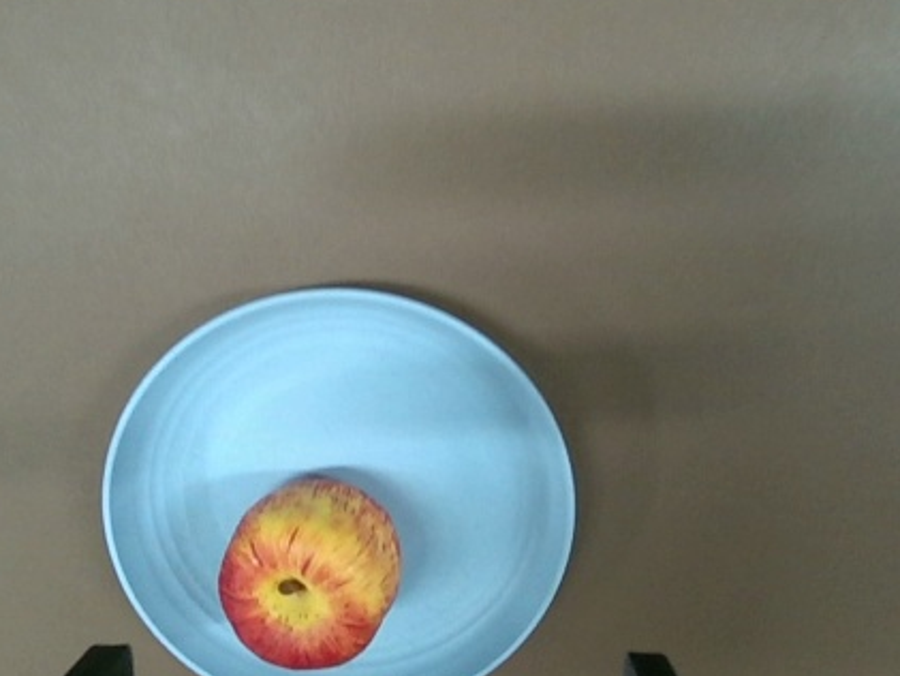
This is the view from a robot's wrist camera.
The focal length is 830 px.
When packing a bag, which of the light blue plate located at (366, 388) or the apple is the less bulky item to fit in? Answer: the apple
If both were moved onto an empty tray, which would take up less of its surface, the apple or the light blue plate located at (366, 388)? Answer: the apple
